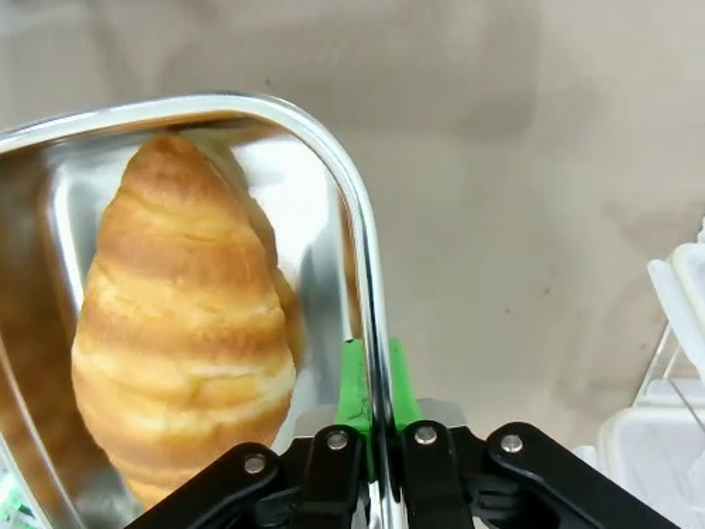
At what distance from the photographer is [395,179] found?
27.2 cm

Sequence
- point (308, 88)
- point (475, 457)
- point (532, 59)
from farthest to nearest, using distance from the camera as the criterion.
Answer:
point (308, 88), point (532, 59), point (475, 457)

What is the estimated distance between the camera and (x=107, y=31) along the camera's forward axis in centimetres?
25.4

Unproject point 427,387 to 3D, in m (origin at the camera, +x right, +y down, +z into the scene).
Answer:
(0.048, 0.080, 0.326)

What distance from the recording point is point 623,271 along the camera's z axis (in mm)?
276

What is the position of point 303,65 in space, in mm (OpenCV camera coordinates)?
(-26, -102, 252)

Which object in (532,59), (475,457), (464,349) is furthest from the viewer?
(464,349)

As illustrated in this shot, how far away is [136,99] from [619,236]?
0.289 meters

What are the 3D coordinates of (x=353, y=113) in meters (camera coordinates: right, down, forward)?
(0.000, -0.078, 0.259)

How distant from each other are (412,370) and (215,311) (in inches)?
7.41

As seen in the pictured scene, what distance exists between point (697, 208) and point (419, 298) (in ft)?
0.580

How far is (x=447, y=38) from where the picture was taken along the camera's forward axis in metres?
0.238

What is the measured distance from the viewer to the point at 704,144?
0.238m

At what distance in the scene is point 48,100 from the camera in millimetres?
275

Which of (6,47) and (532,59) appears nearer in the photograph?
(532,59)

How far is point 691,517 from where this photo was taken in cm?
22.5

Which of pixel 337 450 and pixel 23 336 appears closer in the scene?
pixel 337 450

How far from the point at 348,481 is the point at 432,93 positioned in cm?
20.7

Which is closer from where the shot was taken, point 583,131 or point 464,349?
point 583,131

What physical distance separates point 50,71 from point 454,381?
32.5 cm

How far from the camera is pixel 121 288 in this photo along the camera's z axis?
15.9 centimetres

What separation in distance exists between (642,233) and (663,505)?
160 mm

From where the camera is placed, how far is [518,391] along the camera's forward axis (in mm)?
320
